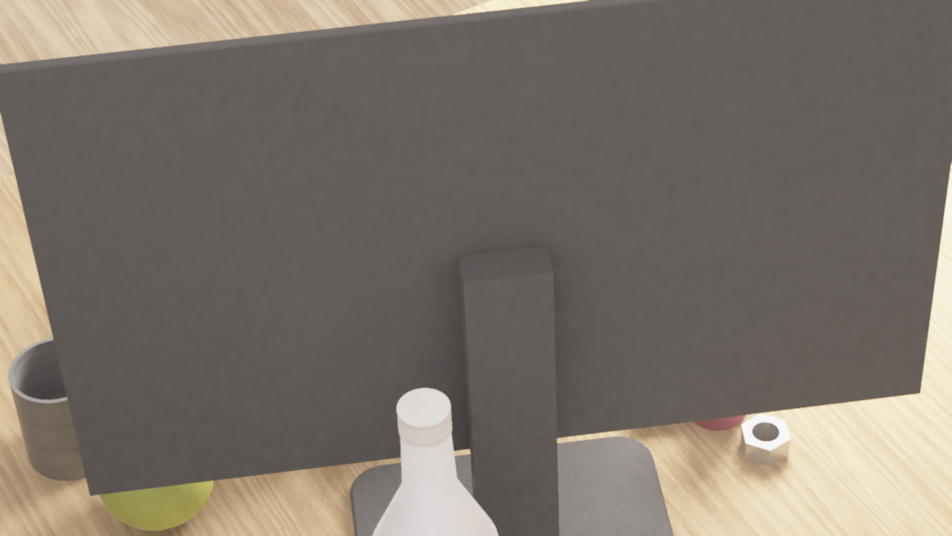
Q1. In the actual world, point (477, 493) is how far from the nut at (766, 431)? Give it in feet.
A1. 0.9 ft

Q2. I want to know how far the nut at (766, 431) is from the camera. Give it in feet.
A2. 5.2 ft

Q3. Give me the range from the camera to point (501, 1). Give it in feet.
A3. 6.6 ft

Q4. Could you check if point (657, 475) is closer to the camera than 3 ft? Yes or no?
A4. no

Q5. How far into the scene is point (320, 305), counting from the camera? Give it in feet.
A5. 4.4 ft

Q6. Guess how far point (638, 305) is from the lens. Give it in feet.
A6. 4.5 ft

